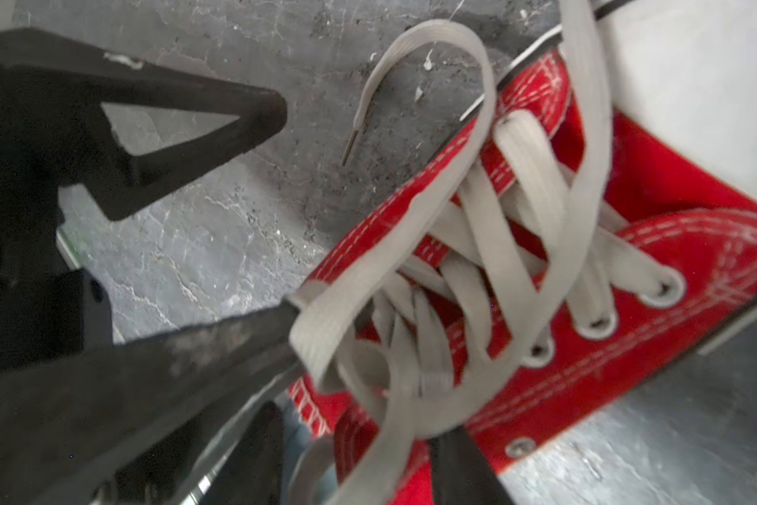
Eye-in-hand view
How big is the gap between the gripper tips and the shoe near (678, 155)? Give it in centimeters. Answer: 10.2 centimeters
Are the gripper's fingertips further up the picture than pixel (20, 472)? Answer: yes
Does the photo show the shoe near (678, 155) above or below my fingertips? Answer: above
